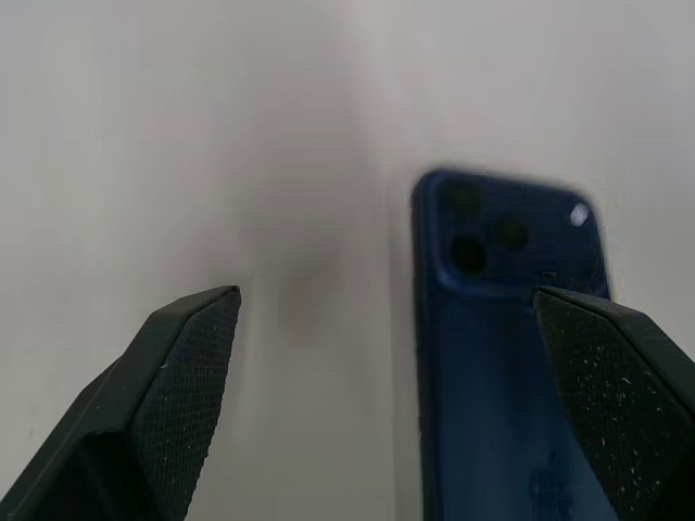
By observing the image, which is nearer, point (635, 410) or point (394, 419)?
point (635, 410)

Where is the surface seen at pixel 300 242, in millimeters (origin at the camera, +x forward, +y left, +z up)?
(122, 14, 6)

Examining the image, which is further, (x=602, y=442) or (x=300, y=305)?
(x=300, y=305)

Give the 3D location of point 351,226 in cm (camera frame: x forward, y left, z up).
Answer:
(12.9, -0.1, 1.1)

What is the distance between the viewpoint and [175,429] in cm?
6.6

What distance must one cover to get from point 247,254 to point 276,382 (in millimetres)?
35

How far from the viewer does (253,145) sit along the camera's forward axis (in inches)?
5.04

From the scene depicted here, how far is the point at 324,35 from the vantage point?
146 millimetres

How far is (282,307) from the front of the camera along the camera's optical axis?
0.376ft

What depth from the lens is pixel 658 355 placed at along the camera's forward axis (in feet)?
0.21

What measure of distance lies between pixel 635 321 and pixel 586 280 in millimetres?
75

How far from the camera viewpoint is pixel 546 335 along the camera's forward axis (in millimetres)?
94

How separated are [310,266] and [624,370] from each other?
0.08 metres

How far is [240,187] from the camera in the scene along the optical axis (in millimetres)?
122

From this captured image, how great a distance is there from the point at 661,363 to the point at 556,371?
0.087ft

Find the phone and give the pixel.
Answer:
(505, 346)

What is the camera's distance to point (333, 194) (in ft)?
0.43
